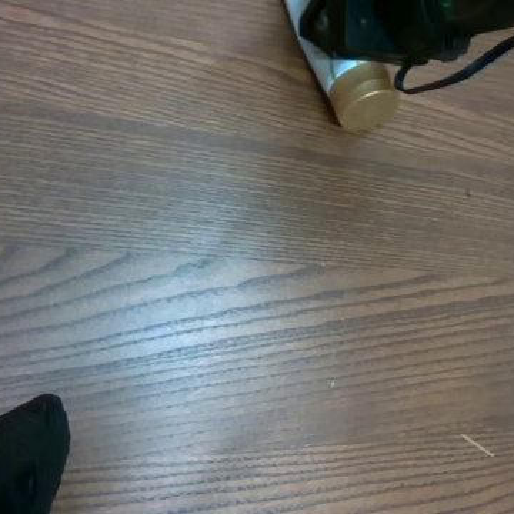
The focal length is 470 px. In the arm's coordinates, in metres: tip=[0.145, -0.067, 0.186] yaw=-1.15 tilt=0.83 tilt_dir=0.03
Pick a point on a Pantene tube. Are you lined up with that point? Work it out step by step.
Pantene tube: at (354, 80)
Going straight down, the gripper lands at: (170, 404)
Gap right in the image ≈ 0.096 m
Gap up in the image ≈ 0.215 m
Image right, in the arm's axes = (cos(yaw), sin(yaw)) = (cos(-1.15), sin(-1.15)) = (0.408, -0.913)
Image up, in the arm's axes = (-sin(yaw), cos(yaw)) = (0.913, 0.408)
Move = gap right × image right + gap up × image up = 0.096 × (0.408, -0.913) + 0.215 × (0.913, 0.408) = (0.235, 0.000) m
Target = tip + move = (0.145, -0.067) + (0.235, 0.000) = (0.380, -0.067) m
Length of the move = √(0.235² + 0.000²) = 0.235 m
Lined up (within 0.02 m)? 0.235 ≥ 0.02, so no
